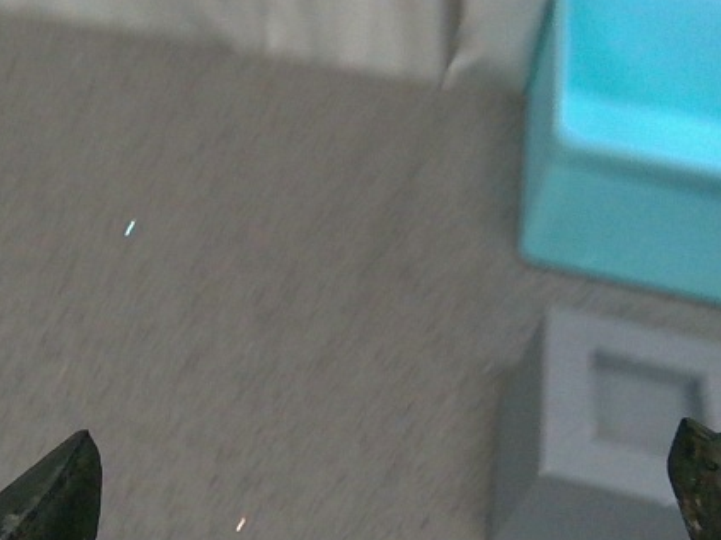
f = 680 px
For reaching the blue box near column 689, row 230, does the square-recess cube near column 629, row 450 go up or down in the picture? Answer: up
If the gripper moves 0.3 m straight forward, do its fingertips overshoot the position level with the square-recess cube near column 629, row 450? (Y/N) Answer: Y
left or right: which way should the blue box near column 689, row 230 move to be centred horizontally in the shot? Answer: left
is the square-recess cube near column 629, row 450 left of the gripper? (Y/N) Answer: N
